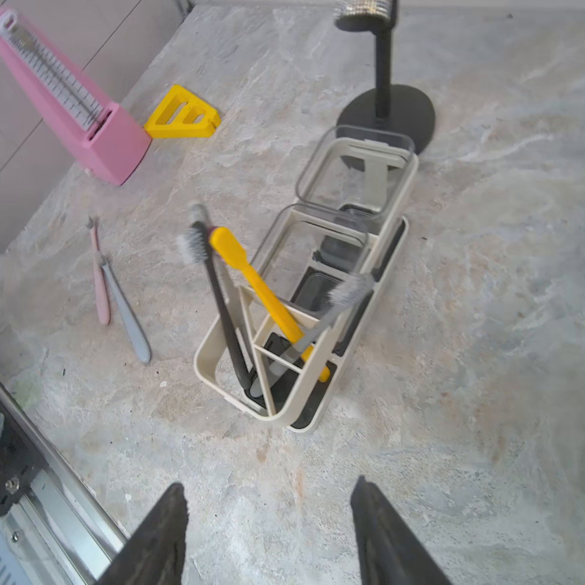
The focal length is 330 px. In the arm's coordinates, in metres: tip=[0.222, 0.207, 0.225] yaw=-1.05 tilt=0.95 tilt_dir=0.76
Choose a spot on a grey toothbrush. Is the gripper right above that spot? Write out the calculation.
Grey toothbrush: pixel (134, 330)
Going straight down, the gripper lands at: (351, 485)
Error right in the image: about -0.250 m
Error up in the image: about 0.159 m
Image right, in the arm's axes = (cos(yaw), sin(yaw)) = (cos(-1.05), sin(-1.05)) = (0.498, -0.867)
Image up, in the arm's axes = (-sin(yaw), cos(yaw)) = (0.867, 0.498)
Move = error right * image right + error up * image up = -0.250 * (0.498, -0.867) + 0.159 * (0.867, 0.498) = (0.013, 0.296) m
Target = tip + move = (0.222, 0.207) + (0.013, 0.296) = (0.235, 0.503) m
Length of the move = sqrt(0.013^2 + 0.296^2) = 0.296 m
Lined up (within 0.02 m)? 0.296 >= 0.02, so no
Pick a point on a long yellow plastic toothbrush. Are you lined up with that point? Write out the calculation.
Long yellow plastic toothbrush: pixel (224, 242)
Going straight down, the gripper lands at: (351, 485)
Error right in the image: about -0.039 m
Error up in the image: about 0.115 m
Image right, in the arm's axes = (cos(yaw), sin(yaw)) = (cos(-1.05), sin(-1.05)) = (0.498, -0.867)
Image up, in the arm's axes = (-sin(yaw), cos(yaw)) = (0.867, 0.498)
Move = error right * image right + error up * image up = -0.039 * (0.498, -0.867) + 0.115 * (0.867, 0.498) = (0.080, 0.091) m
Target = tip + move = (0.222, 0.207) + (0.080, 0.091) = (0.302, 0.298) m
Length of the move = sqrt(0.080^2 + 0.091^2) = 0.121 m
Lined up (within 0.02 m)? 0.121 >= 0.02, so no
